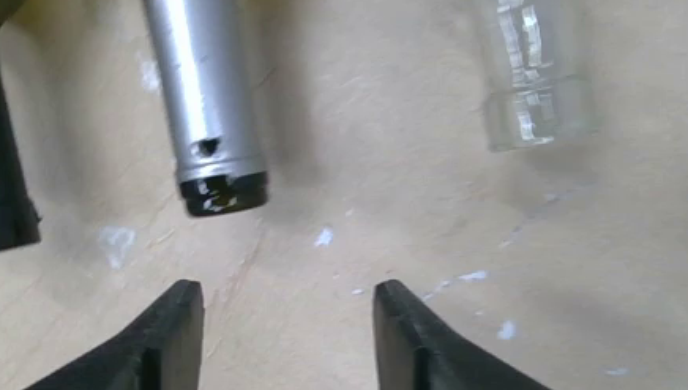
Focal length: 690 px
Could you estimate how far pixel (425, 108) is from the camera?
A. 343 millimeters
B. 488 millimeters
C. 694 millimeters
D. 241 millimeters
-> D.
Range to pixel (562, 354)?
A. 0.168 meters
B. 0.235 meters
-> B.
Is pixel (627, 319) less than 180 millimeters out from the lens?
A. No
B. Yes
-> A.
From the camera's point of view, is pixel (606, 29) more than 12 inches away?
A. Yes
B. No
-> B.
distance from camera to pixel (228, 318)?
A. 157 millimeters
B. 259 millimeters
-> B.
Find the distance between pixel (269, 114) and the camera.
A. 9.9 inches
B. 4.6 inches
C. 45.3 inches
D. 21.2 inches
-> A.
